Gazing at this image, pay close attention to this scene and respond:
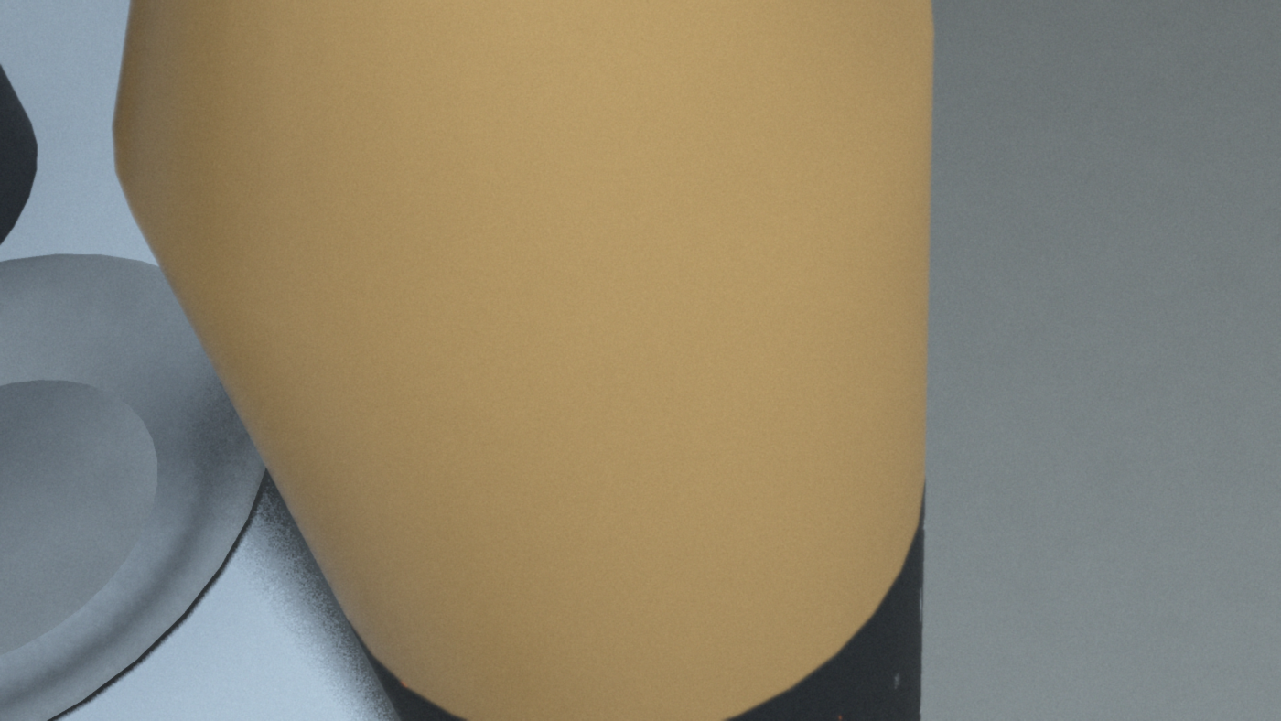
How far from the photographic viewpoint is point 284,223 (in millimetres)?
134

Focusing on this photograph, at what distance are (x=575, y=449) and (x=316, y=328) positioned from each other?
0.089 ft

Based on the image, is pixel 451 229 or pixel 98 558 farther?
pixel 98 558

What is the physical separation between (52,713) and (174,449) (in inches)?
3.55

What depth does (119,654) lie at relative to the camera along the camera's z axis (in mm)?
373

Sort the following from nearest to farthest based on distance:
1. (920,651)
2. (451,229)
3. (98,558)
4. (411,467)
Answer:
(451,229) → (411,467) → (920,651) → (98,558)

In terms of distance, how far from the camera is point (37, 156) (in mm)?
538

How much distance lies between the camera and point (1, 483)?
0.435m

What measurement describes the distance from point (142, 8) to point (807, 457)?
0.264ft

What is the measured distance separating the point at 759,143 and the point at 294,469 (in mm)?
66

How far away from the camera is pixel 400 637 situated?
0.186 m

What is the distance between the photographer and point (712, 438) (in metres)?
0.150

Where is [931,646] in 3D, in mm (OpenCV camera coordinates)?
(220, 216, 1139)

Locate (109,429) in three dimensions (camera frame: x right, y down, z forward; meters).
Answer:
(-0.156, 0.020, 0.443)

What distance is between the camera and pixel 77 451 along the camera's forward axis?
439 millimetres

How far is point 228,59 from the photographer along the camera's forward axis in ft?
0.430

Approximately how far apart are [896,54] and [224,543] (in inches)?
11.38

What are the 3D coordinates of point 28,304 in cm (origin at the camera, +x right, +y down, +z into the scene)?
(-19.0, -1.7, 46.8)

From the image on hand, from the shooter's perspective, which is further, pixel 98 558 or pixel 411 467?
pixel 98 558

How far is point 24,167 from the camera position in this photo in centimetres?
52.3

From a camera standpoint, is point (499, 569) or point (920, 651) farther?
point (920, 651)

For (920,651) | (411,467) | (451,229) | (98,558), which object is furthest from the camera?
(98,558)

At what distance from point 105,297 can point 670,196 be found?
14.66 inches
